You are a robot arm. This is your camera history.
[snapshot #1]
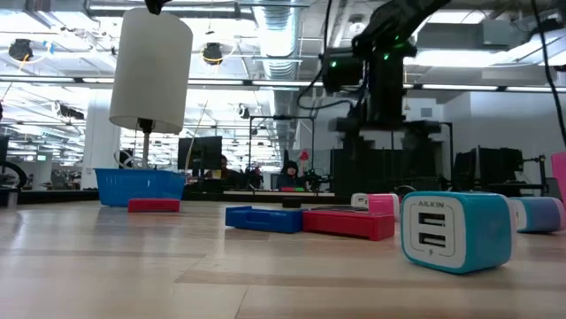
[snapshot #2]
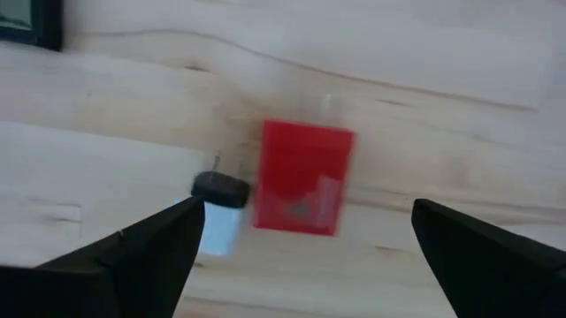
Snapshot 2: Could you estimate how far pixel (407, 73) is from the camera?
0.162 m.
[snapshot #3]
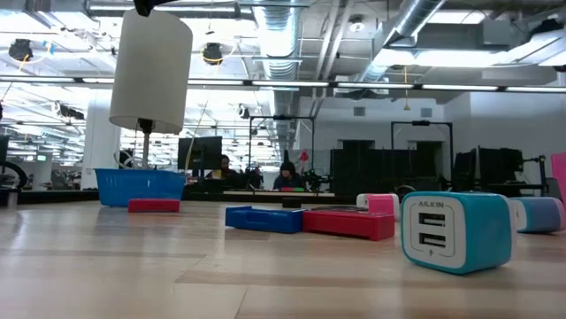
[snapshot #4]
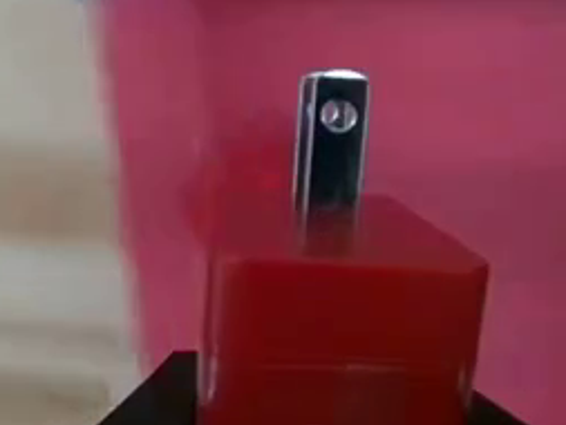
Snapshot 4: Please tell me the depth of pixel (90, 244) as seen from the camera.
0.272 m.
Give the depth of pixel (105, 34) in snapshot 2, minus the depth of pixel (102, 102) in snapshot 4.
-0.098 m.
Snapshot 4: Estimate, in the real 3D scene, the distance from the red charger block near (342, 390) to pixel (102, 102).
0.202 m.
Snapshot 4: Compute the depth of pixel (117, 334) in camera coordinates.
0.286 m.
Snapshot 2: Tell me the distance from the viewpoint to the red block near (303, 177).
0.141 m.
